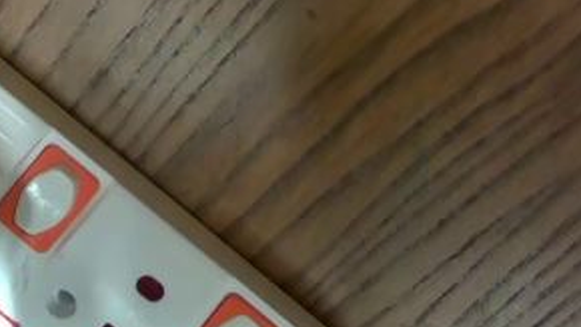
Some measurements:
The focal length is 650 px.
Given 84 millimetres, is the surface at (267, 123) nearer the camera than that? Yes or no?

no

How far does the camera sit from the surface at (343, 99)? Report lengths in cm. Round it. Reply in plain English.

The camera sees the surface at (343, 99) at a depth of 16 centimetres.

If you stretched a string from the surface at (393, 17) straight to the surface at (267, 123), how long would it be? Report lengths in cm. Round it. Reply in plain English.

The distance separating the surface at (393, 17) and the surface at (267, 123) is roughly 4 centimetres.

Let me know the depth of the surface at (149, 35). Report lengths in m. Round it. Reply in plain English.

The distance between the lens and the surface at (149, 35) is 0.16 metres.

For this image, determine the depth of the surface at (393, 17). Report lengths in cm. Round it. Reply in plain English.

The range from the camera to the surface at (393, 17) is 16 centimetres.

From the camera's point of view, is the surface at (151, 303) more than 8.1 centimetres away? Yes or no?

yes

